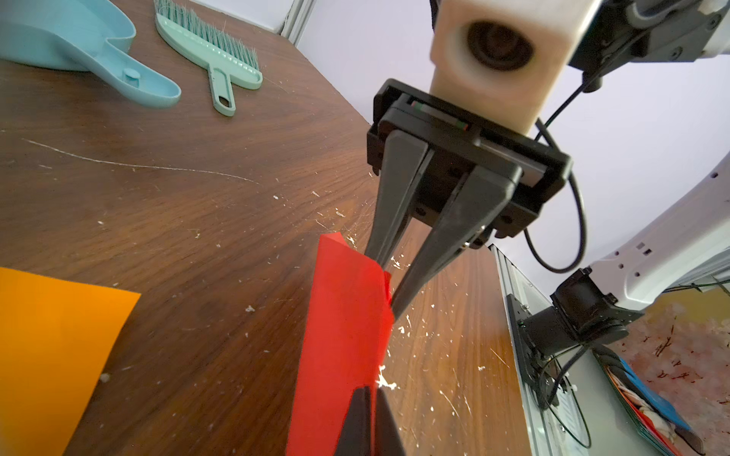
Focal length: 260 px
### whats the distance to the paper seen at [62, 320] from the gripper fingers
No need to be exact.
0.14 m in a straight line.

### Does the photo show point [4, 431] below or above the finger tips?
Point [4, 431] appears below the finger tips in the photo.

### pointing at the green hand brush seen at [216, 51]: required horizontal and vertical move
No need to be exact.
0.19 m left and 0.15 m up.

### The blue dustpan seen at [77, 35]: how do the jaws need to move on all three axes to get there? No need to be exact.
The blue dustpan seen at [77, 35] is 0.24 m left, 0.14 m up and 0.20 m forward.

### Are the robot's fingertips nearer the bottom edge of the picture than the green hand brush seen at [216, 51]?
Yes.

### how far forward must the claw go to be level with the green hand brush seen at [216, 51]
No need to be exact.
Approx. 0.33 m.

